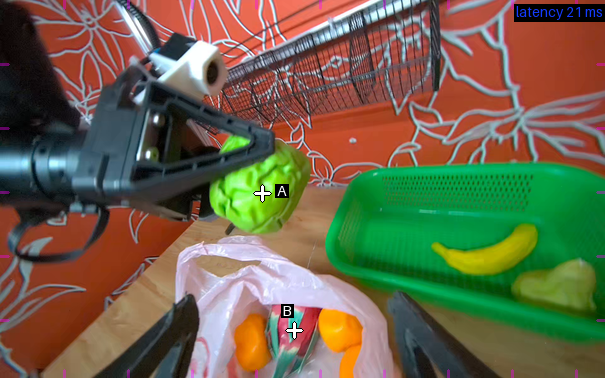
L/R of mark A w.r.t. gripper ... left
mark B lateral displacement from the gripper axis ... 0.2 cm right
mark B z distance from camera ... 31.7 cm
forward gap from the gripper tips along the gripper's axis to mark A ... 4.9 cm
